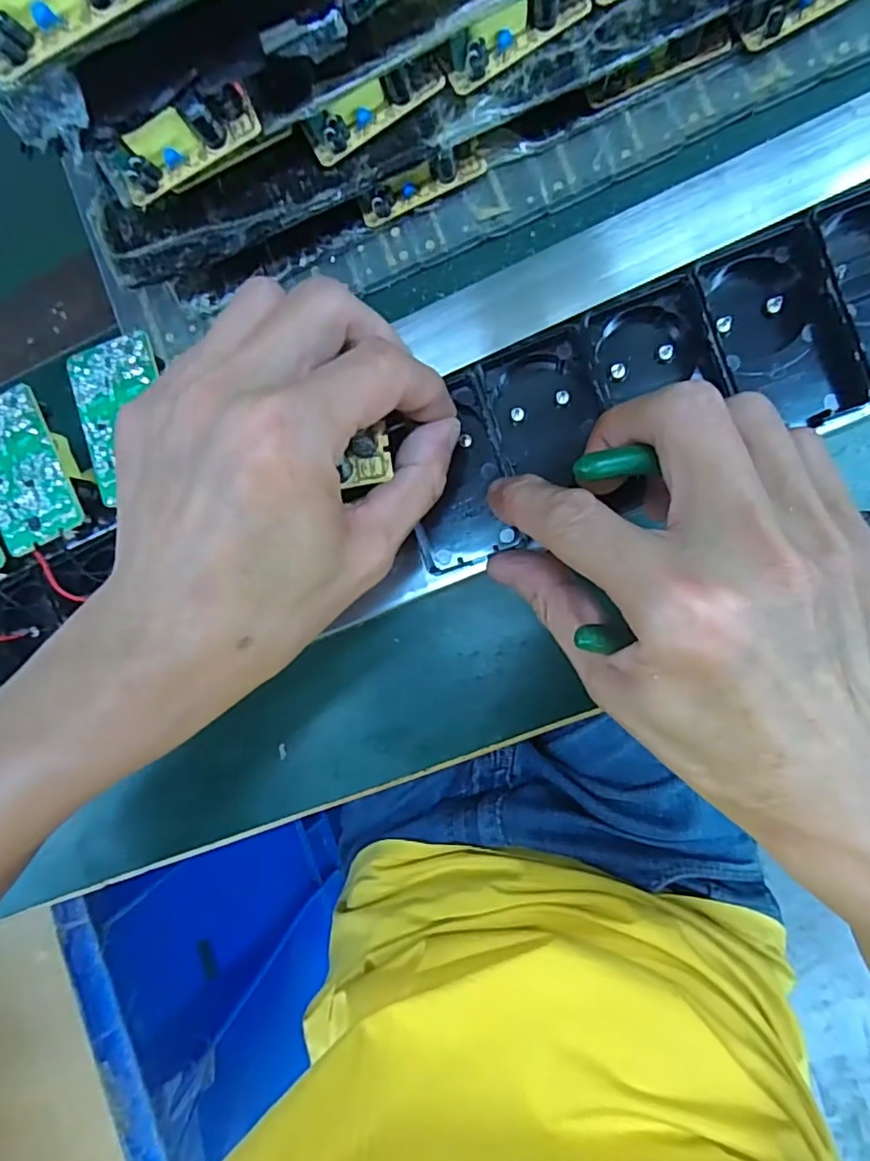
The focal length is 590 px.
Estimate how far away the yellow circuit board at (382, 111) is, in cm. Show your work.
Edge pixels: (311, 147), (435, 61)
Physical size ~ 6.6 cm
Size in pixels = sqrt((435 - 311)**2 + (147 - 61)**2) = 151 px
Distance = focal length * physical size / size in pixels = 590 * 6.6 / 151 = 25.8 cm
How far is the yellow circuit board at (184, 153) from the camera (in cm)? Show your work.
Edge pixels: (113, 188), (251, 100)
Physical size ~ 6.6 cm
Size in pixels = sqrt((251 - 113)**2 + (188 - 100)**2) = 164 px
Distance = focal length * physical size / size in pixels = 590 * 6.6 / 164 = 23.7 cm
